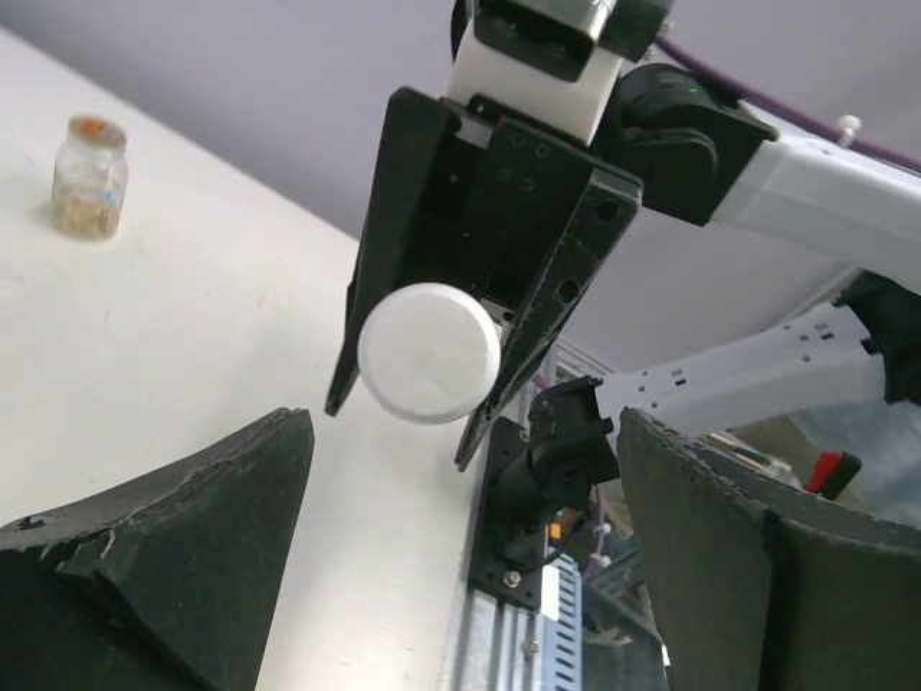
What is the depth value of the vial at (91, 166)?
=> Approx. 44.3 centimeters
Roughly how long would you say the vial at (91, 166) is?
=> Approx. 10.0 centimeters
